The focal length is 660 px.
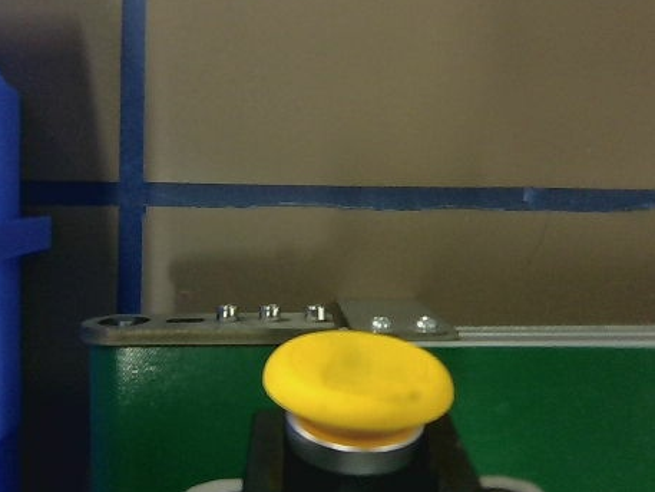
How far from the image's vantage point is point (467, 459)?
13.6 centimetres

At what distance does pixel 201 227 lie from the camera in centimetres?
27.7

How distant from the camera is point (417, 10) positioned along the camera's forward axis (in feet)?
0.901

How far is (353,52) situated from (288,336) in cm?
12.8

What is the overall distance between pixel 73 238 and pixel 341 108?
12.5cm

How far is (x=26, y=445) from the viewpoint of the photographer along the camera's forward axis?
276 millimetres

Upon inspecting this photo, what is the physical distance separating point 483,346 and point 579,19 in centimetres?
15.3

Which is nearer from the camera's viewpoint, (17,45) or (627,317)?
(17,45)

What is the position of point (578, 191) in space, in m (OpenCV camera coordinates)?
(0.105, -0.023, 0.284)

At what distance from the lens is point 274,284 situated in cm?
28.0

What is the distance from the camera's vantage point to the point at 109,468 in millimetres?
209

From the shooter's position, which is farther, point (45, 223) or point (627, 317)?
point (627, 317)

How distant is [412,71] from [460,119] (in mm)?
29

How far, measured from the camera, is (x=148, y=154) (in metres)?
0.273

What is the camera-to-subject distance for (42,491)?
27.9cm

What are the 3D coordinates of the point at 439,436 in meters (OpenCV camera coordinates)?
(0.024, 0.040, 0.145)

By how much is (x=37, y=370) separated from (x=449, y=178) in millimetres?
190

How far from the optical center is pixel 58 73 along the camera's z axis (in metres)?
0.268

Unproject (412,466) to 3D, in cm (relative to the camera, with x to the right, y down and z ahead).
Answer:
(1.8, 4.7, 14.4)

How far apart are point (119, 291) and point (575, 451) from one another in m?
0.181
